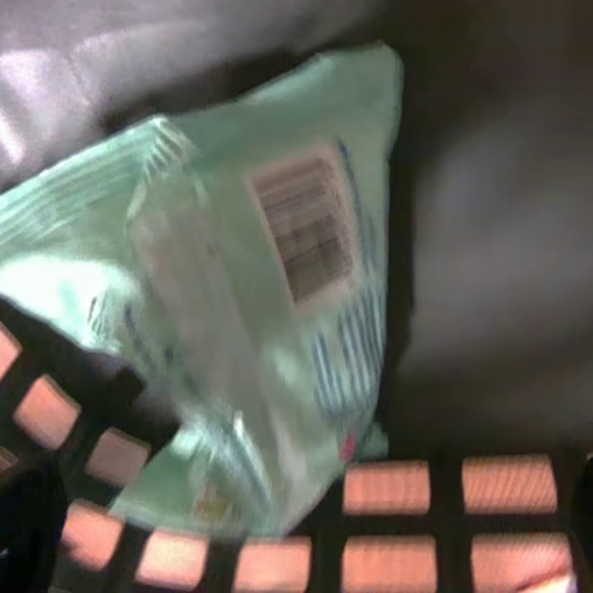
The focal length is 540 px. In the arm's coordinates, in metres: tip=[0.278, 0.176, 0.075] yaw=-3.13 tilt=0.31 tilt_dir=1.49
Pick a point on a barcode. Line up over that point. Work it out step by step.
Barcode: at (298, 190)
Where the gripper would land: (312, 396)
Error right in the picture ≈ -0.004 m
Error up in the picture ≈ 0.043 m
Picture right, in the arm's axes = (cos(yaw), sin(yaw)) = (cos(-3.13), sin(-3.13)) = (-1.000, -0.012)
Picture up, in the arm's axes = (-sin(yaw), cos(yaw)) = (0.012, -1.000)
Move = error right * picture right + error up * picture up = -0.004 * (-1.000, -0.012) + 0.043 * (0.012, -1.000) = (0.005, -0.043) m
New position = tip + move = (0.278, 0.176) + (0.005, -0.043) = (0.283, 0.133) m
Length of the move = sqrt(0.005^2 + (-0.043)^2) = 0.043 m
Lined up before the move (within 0.02 m)? 0.043 >= 0.02, so no
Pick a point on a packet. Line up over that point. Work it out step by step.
Packet: at (188, 246)
Where the gripper would land: (312, 396)
Error right in the picture ≈ -0.020 m
Error up in the picture ≈ 0.040 m
Picture right, in the arm's axes = (cos(yaw), sin(yaw)) = (cos(-3.13), sin(-3.13)) = (-1.000, -0.012)
Picture up, in the arm's axes = (-sin(yaw), cos(yaw)) = (0.012, -1.000)
Move = error right * picture right + error up * picture up = -0.020 * (-1.000, -0.012) + 0.040 * (0.012, -1.000) = (0.020, -0.040) m
New position = tip + move = (0.278, 0.176) + (0.020, -0.040) = (0.298, 0.136) m
Length of the move = sqrt(0.020^2 + (-0.040)^2) = 0.045 m
Lined up before the move (within 0.02 m)? 0.045 >= 0.02, so no
